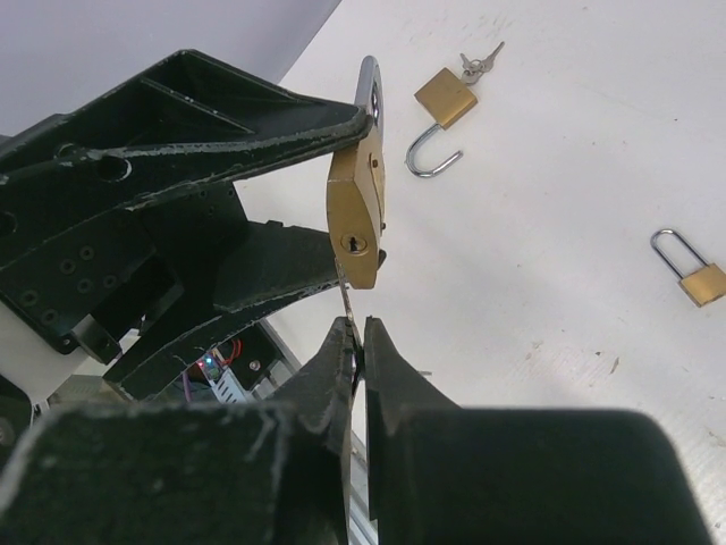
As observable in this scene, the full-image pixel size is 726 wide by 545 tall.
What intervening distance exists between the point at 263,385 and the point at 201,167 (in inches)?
18.44

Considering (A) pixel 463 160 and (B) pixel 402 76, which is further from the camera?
(B) pixel 402 76

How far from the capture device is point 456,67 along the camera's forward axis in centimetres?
54.7

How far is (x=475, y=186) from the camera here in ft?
1.623

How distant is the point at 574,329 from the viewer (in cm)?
41.2

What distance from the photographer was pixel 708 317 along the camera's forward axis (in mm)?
366

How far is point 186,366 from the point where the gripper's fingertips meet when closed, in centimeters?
8.8

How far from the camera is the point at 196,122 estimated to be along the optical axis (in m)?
0.156

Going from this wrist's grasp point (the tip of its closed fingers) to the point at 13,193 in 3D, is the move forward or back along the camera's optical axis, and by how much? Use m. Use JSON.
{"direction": "back", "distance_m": 0.030}

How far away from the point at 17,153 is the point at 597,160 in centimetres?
46.5

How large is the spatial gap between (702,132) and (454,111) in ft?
0.798

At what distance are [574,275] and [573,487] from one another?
435 mm

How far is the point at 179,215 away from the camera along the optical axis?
189mm

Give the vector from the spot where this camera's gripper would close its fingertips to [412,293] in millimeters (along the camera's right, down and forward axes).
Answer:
(55, 3, 349)

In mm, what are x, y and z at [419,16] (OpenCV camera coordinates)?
(74, -353, 597)

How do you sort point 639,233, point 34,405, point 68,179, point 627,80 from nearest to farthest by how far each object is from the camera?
point 68,179 < point 34,405 < point 639,233 < point 627,80

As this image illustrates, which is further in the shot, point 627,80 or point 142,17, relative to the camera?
point 142,17

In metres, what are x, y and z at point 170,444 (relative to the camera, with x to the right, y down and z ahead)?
(-0.014, 0.012, 0.032)

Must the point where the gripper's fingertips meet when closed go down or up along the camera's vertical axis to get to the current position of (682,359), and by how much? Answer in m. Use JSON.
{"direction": "down", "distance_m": 0.053}

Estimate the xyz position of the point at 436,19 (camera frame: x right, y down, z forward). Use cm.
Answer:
(9.5, -33.9, 58.1)

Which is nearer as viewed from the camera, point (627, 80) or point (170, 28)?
point (627, 80)

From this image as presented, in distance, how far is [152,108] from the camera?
160 mm

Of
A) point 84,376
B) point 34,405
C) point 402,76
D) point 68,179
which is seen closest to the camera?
point 68,179

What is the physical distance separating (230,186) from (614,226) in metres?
0.365

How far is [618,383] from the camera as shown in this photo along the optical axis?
1.260ft

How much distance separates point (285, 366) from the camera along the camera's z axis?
560 millimetres

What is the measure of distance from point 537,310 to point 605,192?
133 millimetres
